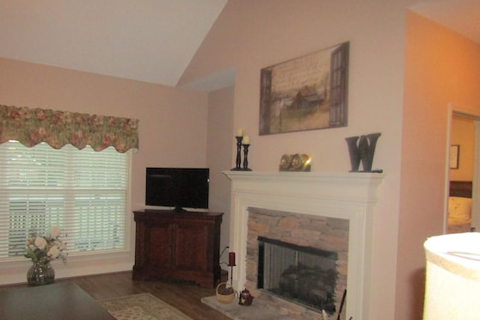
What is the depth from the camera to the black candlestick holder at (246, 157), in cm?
416.4
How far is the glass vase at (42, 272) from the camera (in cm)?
401.6
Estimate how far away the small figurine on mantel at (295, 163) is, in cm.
357.4
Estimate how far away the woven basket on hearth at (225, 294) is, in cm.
397.7
